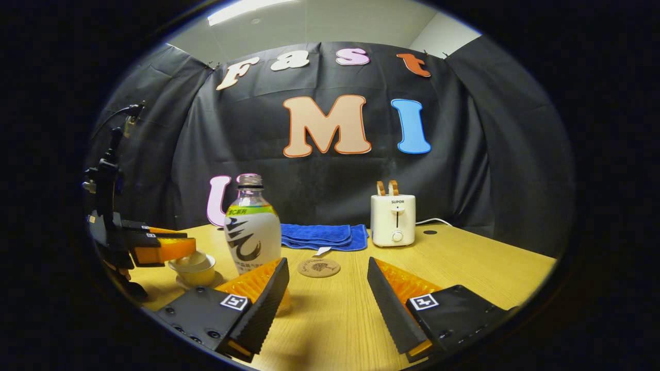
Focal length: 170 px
| larger camera distance the spot at (217, 118) or the round coaster at pixel (318, 267) | the spot at (217, 118) |
| the bottle at pixel (253, 232) depth | 14.4 centimeters |
| distance from the spot at (348, 95) to the spot at (217, 118) | 79.3 centimeters |
| distance the white toaster at pixel (393, 219) to the round coaster at pixel (318, 267) | 24.7 centimeters |
| the folded blue towel at pixel (325, 234) depth estimate | 57.4 centimeters |
| sensor-to-white toaster at pixel (393, 219) distance | 42.8 centimeters |
